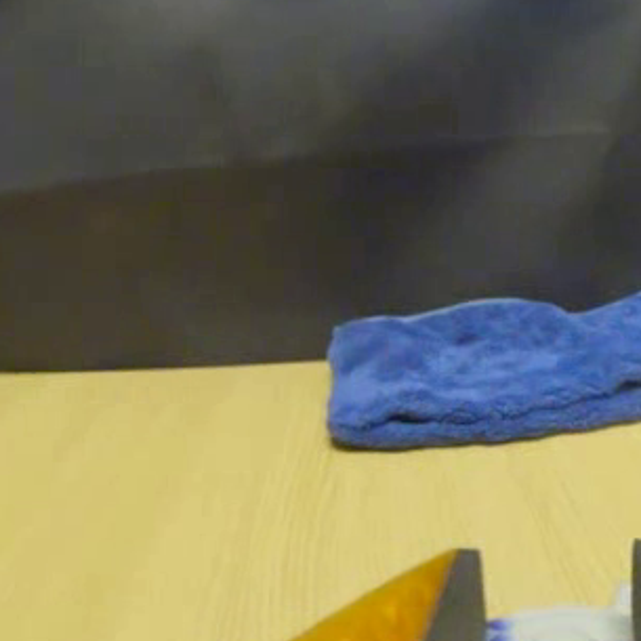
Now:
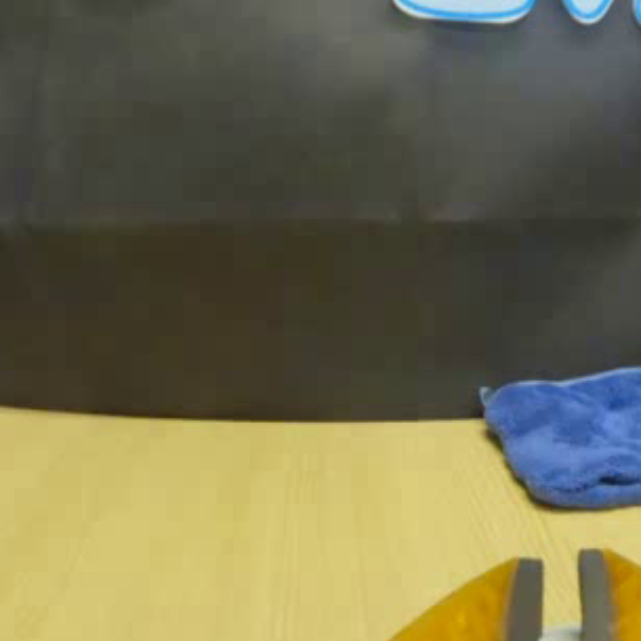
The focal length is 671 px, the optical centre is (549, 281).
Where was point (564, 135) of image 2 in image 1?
[390, 63]
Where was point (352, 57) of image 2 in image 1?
[176, 16]
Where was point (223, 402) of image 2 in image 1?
[97, 355]
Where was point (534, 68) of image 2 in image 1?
[357, 0]
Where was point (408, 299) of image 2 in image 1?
[247, 243]
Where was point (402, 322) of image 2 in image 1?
[244, 266]
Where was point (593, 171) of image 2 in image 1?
[426, 97]
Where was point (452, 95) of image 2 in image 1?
[272, 38]
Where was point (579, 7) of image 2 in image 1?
out of view
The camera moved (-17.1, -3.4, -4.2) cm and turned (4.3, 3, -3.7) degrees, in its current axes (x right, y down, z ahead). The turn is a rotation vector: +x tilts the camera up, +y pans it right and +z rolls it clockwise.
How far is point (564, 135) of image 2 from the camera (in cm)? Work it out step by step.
In image 1: (390, 63)
Lens distortion: too large to triangulate
Estimated depth ≈ 60.7 cm
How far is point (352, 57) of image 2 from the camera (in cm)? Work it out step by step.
In image 1: (176, 16)
Lens distortion: too large to triangulate
Estimated depth ≈ 53.5 cm
